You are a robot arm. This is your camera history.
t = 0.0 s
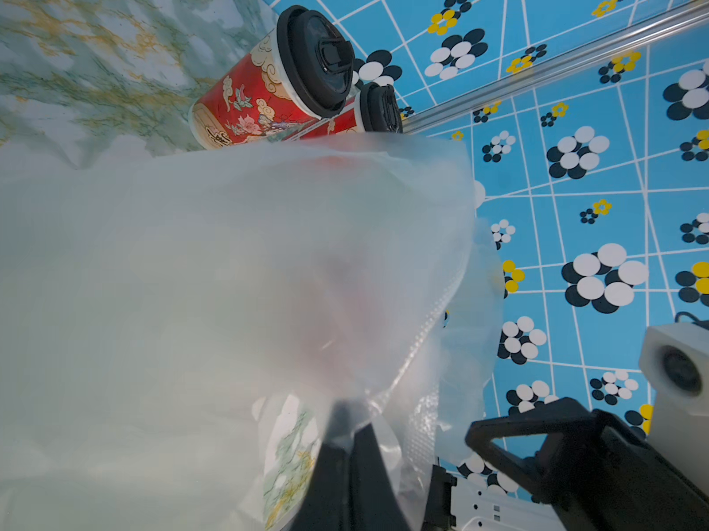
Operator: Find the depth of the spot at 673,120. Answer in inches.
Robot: The spot at 673,120 sits about 23.8 inches away.
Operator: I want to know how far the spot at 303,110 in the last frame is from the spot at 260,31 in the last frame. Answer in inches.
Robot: Somewhere around 11.5 inches.
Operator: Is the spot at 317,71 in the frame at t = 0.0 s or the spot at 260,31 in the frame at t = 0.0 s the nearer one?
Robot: The nearer one is the spot at 317,71 in the frame at t = 0.0 s.
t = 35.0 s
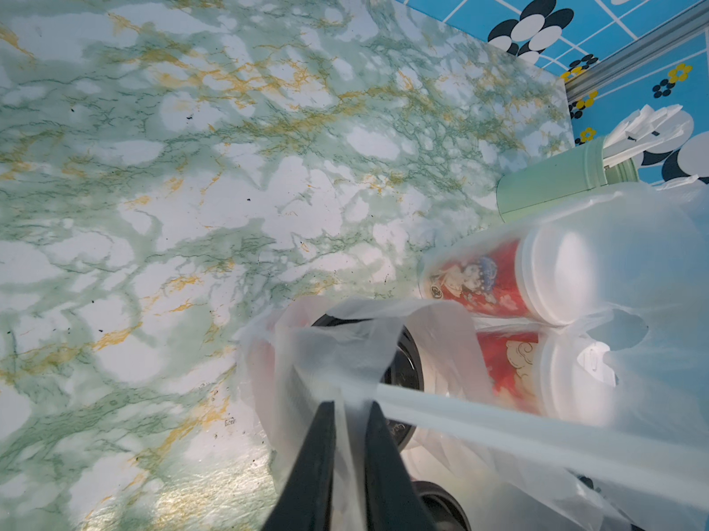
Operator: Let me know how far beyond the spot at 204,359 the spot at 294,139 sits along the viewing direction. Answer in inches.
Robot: I'd say 2.7 inches.
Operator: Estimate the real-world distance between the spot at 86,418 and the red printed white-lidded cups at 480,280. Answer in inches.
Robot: Just about 15.2 inches.
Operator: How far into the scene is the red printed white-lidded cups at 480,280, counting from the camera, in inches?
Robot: I'd say 13.3 inches.
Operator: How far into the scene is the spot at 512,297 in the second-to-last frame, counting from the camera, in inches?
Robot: That's 30.4 inches.
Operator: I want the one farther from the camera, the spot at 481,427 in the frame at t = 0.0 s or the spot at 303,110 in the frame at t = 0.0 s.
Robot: That's the spot at 303,110 in the frame at t = 0.0 s.
